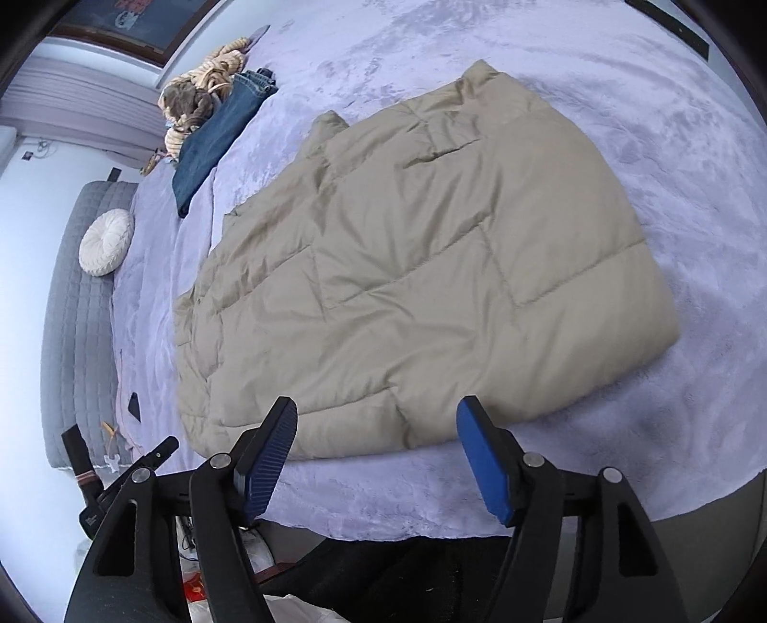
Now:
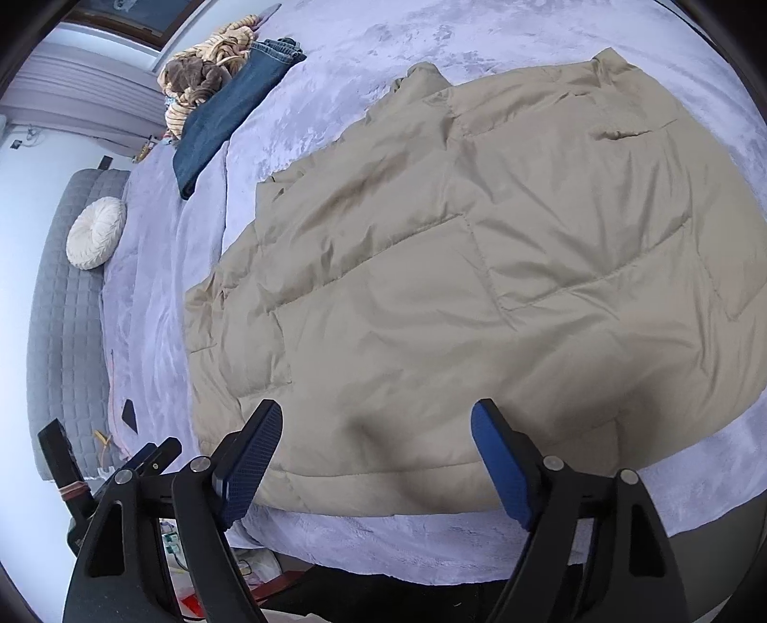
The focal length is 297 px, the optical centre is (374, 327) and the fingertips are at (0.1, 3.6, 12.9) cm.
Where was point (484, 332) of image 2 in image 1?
[310, 324]
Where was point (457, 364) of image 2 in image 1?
[296, 345]
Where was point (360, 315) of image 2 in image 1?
[253, 314]
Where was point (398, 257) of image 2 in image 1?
[277, 275]
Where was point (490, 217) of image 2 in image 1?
[320, 246]
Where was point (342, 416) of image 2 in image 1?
[244, 380]
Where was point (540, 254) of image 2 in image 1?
[346, 269]
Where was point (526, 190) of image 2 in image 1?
[345, 222]
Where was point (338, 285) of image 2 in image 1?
[250, 295]
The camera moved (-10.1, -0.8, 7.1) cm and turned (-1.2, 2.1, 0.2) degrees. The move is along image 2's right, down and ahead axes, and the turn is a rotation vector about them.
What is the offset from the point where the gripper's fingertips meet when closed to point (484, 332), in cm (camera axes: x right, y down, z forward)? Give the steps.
Match in image 1: (310, 324)
Lens distortion: small
With the camera's turn undone = (310, 324) rotated by (1.2, -2.1, -0.2) degrees = (298, 318)
Shift in x = 298 − 484 = -186 px
Pixels from centre = 298 − 374 = -76 px
Depth = (focal length × move right − pixels from centre × move ahead) / shift = (297 × (-10.1) − (-76) × 7.1) / (-186) = (-2999.7 − (-539.6)) / (-186) = -2460.1 / (-186) = 13.2 cm
Right of the camera ≈ 5.2 cm
Down from the camera ≈ 0.2 cm
Offset = (right, down, depth) − fingertips = (5.2, 0.2, 13.2) − (0.1, 3.6, 12.9) = (5.1, -3.4, 0.3) cm
Between the fingers? no
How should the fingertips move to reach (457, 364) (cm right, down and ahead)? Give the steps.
Match in image 1: (296, 345)
Lens distortion: small
With the camera's turn undone = (296, 345) rotated by (1.2, -2.1, -0.2) degrees = (284, 339)
Shift in x = 284 − 457 = -173 px
Pixels from centre = 284 − 374 = -90 px
Depth = (focal length × move right − pixels from centre × move ahead) / shift = (297 × (-10.1) − (-90) × 7.1) / (-173) = (-2999.7 − (-639)) / (-173) = -2360.7 / (-173) = 13.6 cm
Right of the camera = (x − centre x) × depth / focal length = (457 − 374) × 13.6 / 297 = 3.8 cm
Down from the camera = (y − centre y) × depth / focal length = (364 − 327) × 13.6 / 297 = 1.7 cm
Offset = (right, down, depth) − fingertips = (3.8, 1.7, 13.6) − (0.1, 3.6, 12.9) = (3.7, -1.9, 0.7) cm
Between the fingers? maybe
